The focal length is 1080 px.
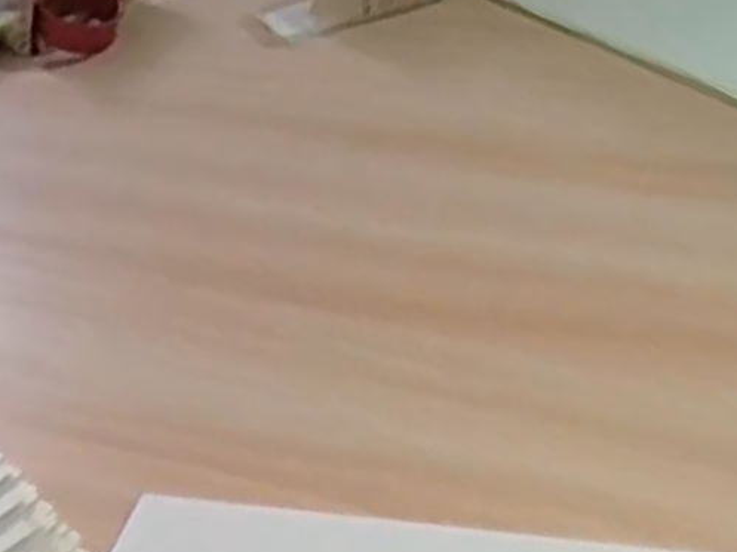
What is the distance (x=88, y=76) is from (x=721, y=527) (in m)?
0.701

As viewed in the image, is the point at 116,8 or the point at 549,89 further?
the point at 116,8

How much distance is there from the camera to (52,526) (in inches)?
19.99

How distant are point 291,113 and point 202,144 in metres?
0.079

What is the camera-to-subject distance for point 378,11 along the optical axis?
998 mm

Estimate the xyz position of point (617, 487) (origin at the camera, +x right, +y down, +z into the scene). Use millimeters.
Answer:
(127, 108, 546)

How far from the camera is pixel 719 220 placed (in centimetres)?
76.2

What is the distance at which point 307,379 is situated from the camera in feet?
2.137

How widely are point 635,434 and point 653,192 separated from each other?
27.4cm

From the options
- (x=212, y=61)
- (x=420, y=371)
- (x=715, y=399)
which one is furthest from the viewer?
(x=212, y=61)

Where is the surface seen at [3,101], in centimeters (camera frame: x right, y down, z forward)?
(-31.9, -15.3, 96.4)

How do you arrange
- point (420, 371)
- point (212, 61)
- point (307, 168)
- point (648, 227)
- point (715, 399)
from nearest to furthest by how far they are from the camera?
1. point (715, 399)
2. point (420, 371)
3. point (648, 227)
4. point (307, 168)
5. point (212, 61)

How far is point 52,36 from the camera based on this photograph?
1002 mm

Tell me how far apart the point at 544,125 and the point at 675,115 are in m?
0.102

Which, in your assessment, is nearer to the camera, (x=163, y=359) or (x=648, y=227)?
(x=163, y=359)

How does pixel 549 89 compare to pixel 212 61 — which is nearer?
pixel 549 89

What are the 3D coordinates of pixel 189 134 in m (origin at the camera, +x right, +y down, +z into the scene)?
(-0.150, -0.119, 0.914)

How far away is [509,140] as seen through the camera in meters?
0.854

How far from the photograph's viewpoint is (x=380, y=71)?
934 mm

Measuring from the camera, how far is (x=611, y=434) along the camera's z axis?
576 millimetres

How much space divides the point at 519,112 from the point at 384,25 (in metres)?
0.181

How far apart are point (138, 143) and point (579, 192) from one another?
360 millimetres

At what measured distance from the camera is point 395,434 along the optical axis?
1.990 feet
